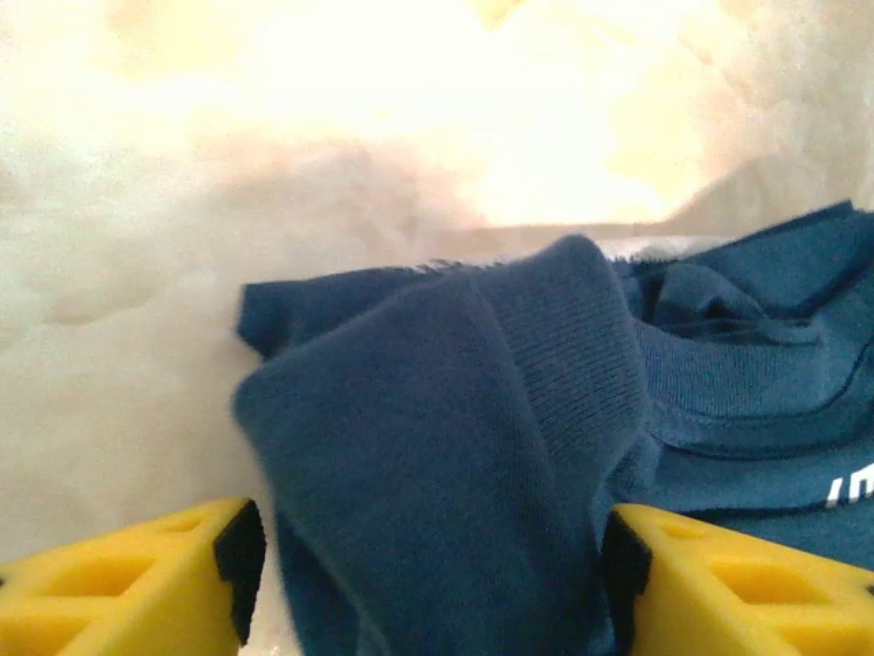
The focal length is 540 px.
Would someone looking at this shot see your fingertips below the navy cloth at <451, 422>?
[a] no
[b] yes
b
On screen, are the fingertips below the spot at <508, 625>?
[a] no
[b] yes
a
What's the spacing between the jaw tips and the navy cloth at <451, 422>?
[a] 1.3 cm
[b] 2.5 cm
b
